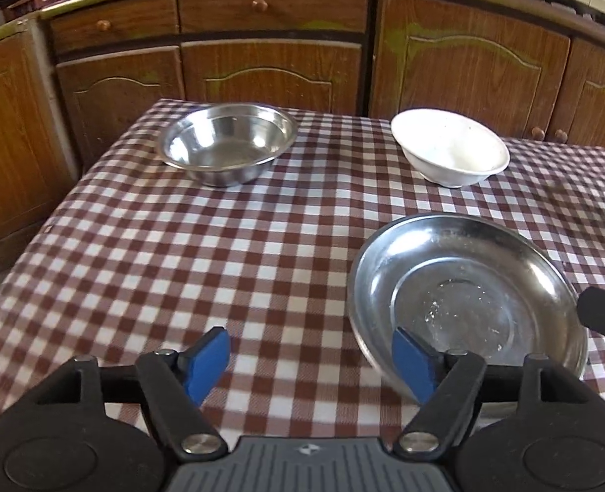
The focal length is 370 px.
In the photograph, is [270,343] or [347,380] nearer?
[347,380]

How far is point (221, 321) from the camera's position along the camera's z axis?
0.947ft

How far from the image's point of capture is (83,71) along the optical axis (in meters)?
0.70

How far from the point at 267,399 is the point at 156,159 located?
35.7 centimetres

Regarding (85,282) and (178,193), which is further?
(178,193)

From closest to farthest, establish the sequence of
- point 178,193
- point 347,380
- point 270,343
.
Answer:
point 347,380, point 270,343, point 178,193

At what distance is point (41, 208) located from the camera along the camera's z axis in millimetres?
879

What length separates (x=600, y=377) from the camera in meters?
0.23

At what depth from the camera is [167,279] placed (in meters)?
0.32

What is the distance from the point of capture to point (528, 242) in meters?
0.31

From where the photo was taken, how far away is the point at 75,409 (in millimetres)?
64

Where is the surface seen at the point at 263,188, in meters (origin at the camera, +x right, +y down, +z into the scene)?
(-0.044, -0.065, 0.415)

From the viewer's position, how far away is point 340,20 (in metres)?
0.58

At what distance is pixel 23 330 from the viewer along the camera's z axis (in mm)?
259

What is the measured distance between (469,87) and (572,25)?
0.844 ft

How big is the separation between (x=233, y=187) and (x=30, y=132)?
754 millimetres

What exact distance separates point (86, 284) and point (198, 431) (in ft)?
1.00

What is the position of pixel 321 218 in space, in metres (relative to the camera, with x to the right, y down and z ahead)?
(0.019, -0.028, 0.378)

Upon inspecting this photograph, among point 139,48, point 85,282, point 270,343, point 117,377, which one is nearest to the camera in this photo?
point 117,377

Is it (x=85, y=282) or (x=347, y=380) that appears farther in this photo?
(x=85, y=282)

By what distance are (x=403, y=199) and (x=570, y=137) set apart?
1.689ft

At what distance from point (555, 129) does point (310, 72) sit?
0.52 metres

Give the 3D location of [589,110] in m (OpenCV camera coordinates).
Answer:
(0.585, -0.279, 0.545)
